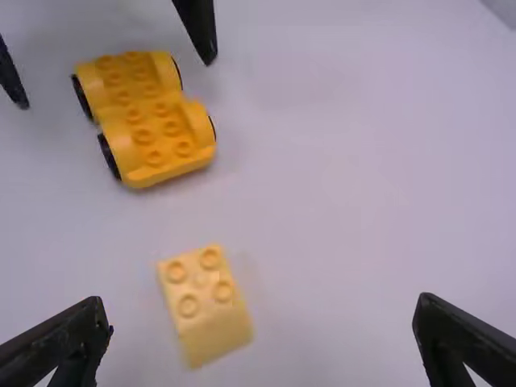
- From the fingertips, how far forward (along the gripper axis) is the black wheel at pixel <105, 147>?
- 8.9 centimetres
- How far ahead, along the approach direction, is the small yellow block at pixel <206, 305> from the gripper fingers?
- 3.4 centimetres
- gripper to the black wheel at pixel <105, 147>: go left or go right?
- left
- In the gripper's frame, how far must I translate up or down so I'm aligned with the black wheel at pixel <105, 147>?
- up by 2.4 centimetres
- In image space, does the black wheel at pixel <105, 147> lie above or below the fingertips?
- above
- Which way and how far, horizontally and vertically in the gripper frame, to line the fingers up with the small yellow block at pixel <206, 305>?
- left by 2.4 centimetres / down by 3.1 centimetres
